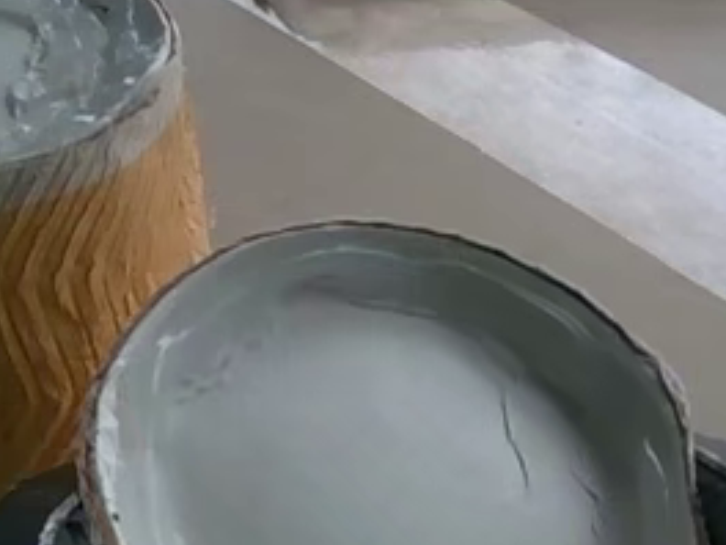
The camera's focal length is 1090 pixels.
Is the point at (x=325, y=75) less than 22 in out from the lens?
Yep

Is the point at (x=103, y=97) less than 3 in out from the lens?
Nope

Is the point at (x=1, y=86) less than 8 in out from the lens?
Yep

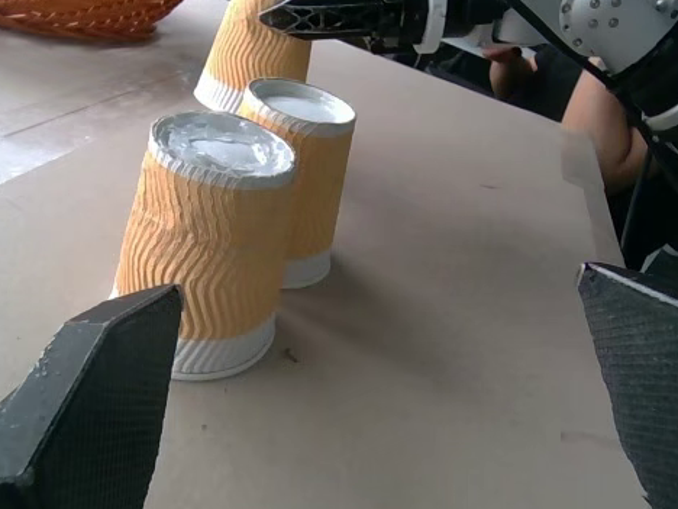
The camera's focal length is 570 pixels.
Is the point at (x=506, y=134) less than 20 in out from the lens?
Nope

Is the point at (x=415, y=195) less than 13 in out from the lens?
Nope

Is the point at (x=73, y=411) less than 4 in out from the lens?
Yep

